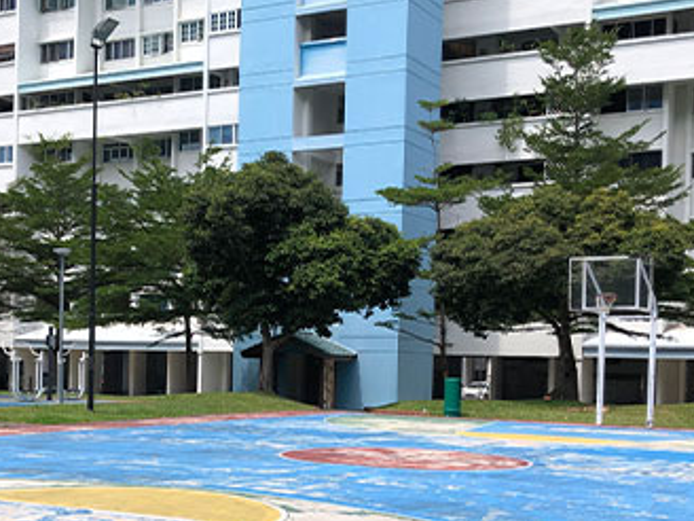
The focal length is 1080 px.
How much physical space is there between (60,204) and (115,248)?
459 centimetres

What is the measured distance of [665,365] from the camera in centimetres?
5015

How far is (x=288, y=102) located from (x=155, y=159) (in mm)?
6656

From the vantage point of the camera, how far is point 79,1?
55.8 m

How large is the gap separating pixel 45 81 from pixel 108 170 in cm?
562

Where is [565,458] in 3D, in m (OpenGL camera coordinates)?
(3.83, -3.49, -19.44)

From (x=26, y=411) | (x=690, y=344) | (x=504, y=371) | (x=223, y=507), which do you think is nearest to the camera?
(x=223, y=507)

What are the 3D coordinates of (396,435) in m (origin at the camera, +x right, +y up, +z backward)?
(1.10, -3.92, -24.43)

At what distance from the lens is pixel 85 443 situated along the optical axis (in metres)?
20.0

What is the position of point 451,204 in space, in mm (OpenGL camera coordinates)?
(4171, 2246, -44426)

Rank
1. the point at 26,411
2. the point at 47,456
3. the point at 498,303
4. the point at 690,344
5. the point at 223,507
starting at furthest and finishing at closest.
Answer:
the point at 690,344 → the point at 498,303 → the point at 26,411 → the point at 47,456 → the point at 223,507

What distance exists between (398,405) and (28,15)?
104ft

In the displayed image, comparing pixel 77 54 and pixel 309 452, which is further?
pixel 77 54

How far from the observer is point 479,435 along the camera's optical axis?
25141mm

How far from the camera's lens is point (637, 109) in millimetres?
47057

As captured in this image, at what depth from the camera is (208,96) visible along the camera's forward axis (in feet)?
168

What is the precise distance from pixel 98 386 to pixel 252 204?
23358 millimetres

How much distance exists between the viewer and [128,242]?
134ft

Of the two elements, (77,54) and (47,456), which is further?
(77,54)

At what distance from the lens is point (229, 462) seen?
17189 mm

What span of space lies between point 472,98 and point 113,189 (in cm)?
1632

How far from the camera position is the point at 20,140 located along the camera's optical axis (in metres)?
56.0

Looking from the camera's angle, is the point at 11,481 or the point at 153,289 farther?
the point at 153,289
